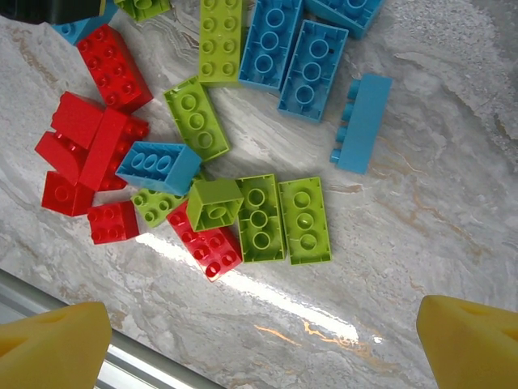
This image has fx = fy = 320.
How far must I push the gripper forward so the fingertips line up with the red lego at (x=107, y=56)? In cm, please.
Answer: ~20.3 cm
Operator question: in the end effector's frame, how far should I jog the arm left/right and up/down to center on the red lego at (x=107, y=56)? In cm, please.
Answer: 12.2 cm left and 6.5 cm up
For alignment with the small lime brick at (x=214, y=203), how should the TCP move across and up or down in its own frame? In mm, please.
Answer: 30 mm left and 21 mm down
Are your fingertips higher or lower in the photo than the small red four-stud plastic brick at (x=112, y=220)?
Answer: Lower
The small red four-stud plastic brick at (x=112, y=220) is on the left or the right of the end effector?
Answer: Left
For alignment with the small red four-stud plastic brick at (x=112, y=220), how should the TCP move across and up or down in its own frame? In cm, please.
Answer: 12.2 cm left and 5.7 cm down
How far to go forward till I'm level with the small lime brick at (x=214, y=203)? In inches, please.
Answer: ~4.5 in
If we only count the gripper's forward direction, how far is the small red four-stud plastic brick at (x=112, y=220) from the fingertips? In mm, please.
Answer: ~155 mm
